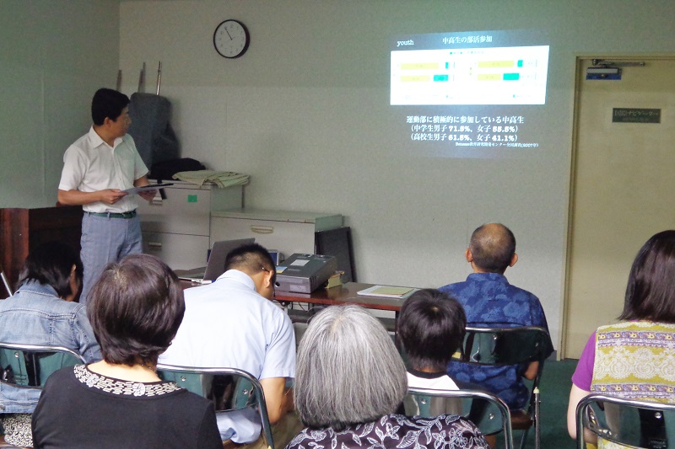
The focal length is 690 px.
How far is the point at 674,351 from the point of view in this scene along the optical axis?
1.71 metres

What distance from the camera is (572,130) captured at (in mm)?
4797

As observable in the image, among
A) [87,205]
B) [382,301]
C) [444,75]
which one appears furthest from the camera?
[444,75]

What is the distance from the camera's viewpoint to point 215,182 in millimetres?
5387

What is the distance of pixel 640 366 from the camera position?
171 cm

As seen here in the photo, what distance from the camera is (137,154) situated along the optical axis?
4.45 metres

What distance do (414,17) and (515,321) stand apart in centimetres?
321

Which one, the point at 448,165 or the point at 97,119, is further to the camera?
the point at 448,165

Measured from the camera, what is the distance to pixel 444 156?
5168mm

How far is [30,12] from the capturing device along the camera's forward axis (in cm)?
514

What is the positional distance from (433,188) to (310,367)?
157 inches

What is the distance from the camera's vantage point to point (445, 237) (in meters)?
5.21

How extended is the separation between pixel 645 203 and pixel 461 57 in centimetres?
164

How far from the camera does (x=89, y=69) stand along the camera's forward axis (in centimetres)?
579

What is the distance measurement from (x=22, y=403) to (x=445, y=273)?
3.57 m

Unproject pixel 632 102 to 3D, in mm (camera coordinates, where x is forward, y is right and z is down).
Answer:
(4699, 2009, -833)

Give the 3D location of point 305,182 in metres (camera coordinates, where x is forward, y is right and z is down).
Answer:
(5.59, -0.26, -0.34)

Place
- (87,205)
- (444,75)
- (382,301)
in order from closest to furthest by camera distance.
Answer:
1. (382,301)
2. (87,205)
3. (444,75)

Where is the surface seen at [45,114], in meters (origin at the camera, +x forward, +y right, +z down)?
(5.34, -2.26, -0.86)

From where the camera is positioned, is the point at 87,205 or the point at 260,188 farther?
the point at 260,188

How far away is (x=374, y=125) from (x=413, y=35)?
73cm

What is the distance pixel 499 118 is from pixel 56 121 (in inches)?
134

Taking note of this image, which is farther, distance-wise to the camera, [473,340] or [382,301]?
[382,301]
